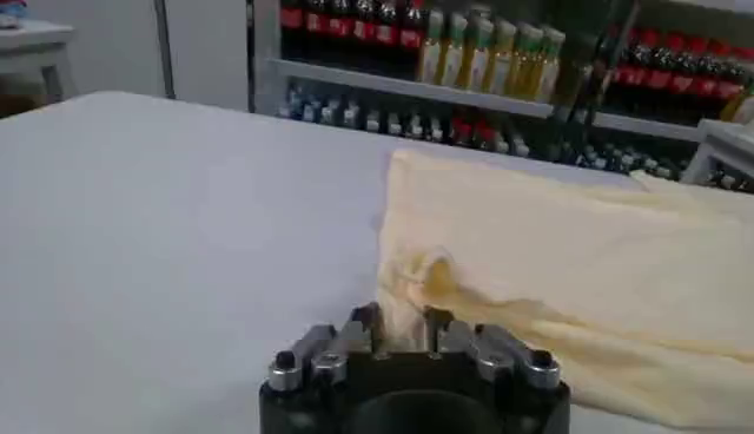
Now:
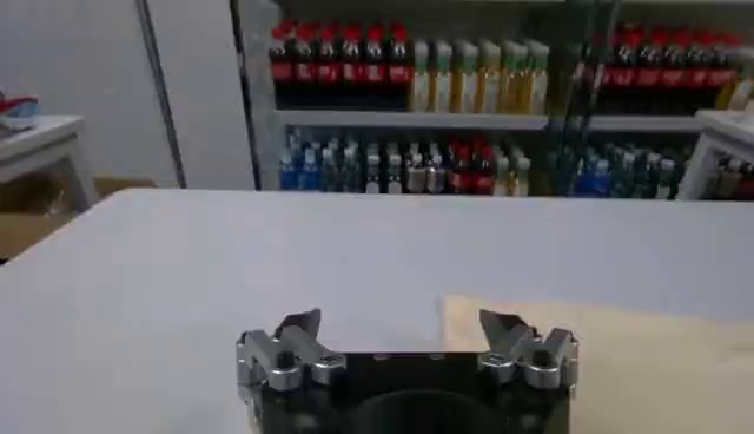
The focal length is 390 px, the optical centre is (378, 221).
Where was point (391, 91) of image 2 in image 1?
[400, 57]
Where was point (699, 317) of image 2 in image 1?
[685, 278]
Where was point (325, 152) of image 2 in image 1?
[325, 111]
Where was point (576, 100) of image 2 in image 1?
[584, 94]
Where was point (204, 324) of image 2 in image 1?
[173, 213]
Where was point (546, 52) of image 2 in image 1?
[561, 39]
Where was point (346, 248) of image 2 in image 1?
[335, 172]
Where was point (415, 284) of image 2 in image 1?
[402, 211]
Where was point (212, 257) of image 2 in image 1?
[192, 160]
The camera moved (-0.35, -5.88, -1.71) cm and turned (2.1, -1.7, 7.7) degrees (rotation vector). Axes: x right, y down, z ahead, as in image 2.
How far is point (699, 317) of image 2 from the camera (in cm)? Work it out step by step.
Match in image 1: (685, 278)
Lens distortion: small
Corrected for the turn = (685, 278) rotated by (-2.1, 1.7, -7.7) degrees = (712, 250)
Disparity in y = 250 - 317 = -67 px
Pixels from centre = 250 - 221 = 29 px
Depth = (focal length * move down - pixels from centre * move ahead) / disparity = (390 * (-5.88) - 29 * (-1.71)) / (-67) = (-2293.2 - (-49.59)) / (-67) = -2243.61 / (-67) = 33.5 cm
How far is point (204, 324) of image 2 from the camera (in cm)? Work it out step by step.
Match in image 1: (173, 213)
Lens distortion: small
Corrected for the turn = (173, 213) rotated by (-2.1, 1.7, -7.7) degrees = (189, 254)
Disparity in y = 254 - 324 = -70 px
Pixels from centre = 254 - 221 = 33 px
Depth = (focal length * move down - pixels from centre * move ahead) / disparity = (390 * (-5.88) - 33 * (-1.71)) / (-70) = (-2293.2 - (-56.43)) / (-70) = -2236.77 / (-70) = 32.0 cm
